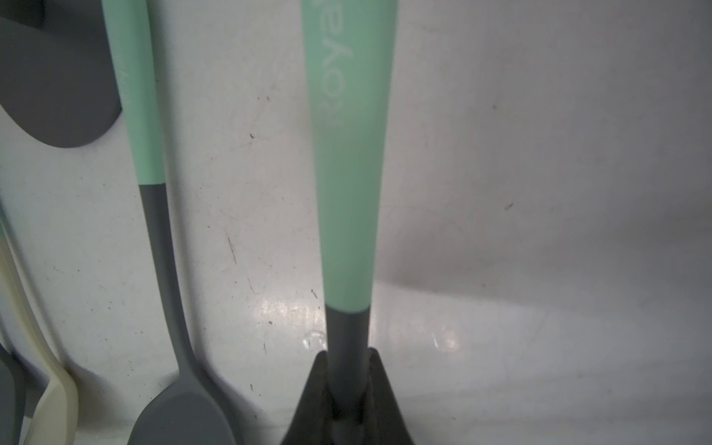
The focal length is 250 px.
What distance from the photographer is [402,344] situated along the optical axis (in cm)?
12.4

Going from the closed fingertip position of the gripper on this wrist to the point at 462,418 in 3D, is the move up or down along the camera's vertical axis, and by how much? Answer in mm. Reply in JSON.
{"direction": "down", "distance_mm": 40}

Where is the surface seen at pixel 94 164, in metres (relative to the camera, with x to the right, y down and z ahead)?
(-0.158, -0.034, 0.155)

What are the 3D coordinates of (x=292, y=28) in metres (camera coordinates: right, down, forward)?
(-0.023, -0.078, 0.107)

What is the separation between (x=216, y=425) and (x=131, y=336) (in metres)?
0.089

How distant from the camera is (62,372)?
20.5cm

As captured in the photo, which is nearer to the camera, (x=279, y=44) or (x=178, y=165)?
(x=279, y=44)

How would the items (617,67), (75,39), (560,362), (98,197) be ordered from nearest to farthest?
1. (617,67)
2. (560,362)
3. (75,39)
4. (98,197)

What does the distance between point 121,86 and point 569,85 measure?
188 millimetres

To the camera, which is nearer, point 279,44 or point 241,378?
point 279,44

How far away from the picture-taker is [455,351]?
11.7 cm

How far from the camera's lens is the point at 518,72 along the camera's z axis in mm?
89

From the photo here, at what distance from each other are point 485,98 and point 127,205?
0.659 feet

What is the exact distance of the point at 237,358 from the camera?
157 mm

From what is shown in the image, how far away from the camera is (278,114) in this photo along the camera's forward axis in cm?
11.6

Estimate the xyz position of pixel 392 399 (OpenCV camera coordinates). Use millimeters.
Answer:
(13, 46, 69)

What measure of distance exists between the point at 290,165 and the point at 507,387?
13.9cm

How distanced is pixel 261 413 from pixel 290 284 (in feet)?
0.301

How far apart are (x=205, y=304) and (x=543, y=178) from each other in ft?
0.602

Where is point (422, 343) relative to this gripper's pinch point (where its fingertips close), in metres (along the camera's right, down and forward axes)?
(0.037, 0.004, 0.026)

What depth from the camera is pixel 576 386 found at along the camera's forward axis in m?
0.105

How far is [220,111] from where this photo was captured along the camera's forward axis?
0.407ft

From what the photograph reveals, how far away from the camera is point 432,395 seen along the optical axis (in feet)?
0.410

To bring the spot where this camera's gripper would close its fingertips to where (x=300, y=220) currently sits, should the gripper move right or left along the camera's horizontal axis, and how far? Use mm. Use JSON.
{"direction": "left", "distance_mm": 24}

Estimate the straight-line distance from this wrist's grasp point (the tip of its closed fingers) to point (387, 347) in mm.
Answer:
39

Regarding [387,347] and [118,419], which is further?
[118,419]

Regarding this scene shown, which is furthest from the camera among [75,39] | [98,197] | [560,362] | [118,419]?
[118,419]
